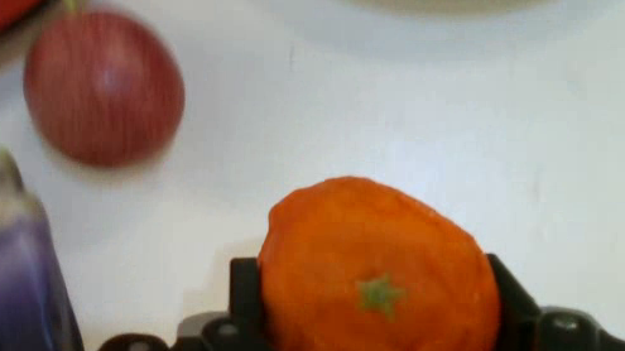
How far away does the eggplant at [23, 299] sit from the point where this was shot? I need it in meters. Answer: ~0.285 m.
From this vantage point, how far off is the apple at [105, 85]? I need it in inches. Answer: ~11.2 in.
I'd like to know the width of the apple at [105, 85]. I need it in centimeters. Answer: ~6.1 cm.
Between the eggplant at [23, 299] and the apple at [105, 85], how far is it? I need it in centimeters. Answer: ~8.6 cm.
